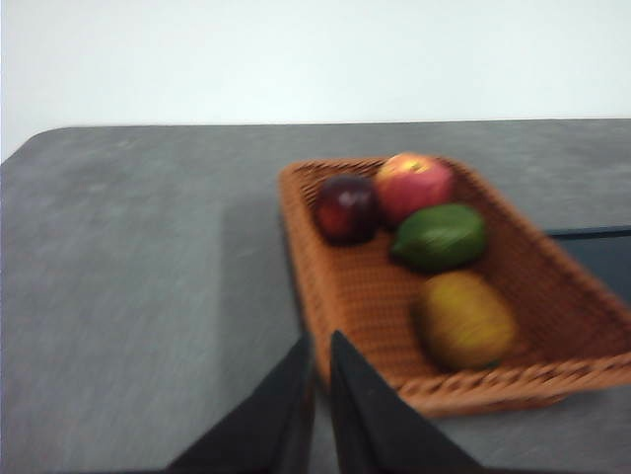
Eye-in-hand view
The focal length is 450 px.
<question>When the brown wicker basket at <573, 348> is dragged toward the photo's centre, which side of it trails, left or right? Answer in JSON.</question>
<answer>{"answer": "right"}</answer>
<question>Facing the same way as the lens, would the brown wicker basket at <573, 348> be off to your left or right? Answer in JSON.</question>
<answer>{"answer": "right"}</answer>
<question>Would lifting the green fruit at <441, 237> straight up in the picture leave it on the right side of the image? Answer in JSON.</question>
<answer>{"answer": "yes"}</answer>
